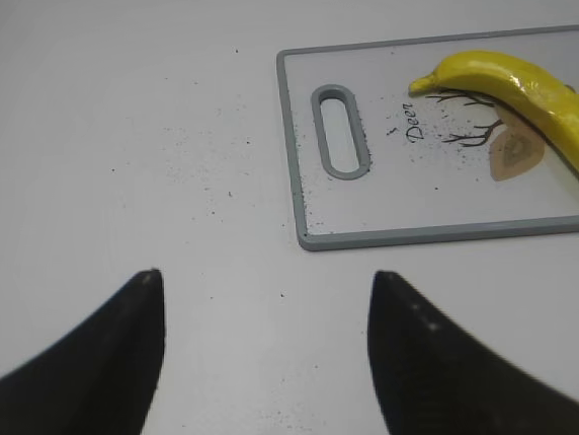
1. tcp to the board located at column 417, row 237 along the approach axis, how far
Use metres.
around 0.231m
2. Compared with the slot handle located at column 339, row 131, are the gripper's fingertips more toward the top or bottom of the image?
bottom
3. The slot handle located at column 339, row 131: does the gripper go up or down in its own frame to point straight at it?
down
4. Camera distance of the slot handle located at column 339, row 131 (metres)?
around 0.440m
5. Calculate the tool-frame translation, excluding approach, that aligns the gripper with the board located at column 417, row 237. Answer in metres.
0.115m to the right / 0.099m down
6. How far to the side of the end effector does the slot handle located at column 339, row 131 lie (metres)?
0.068m to the right
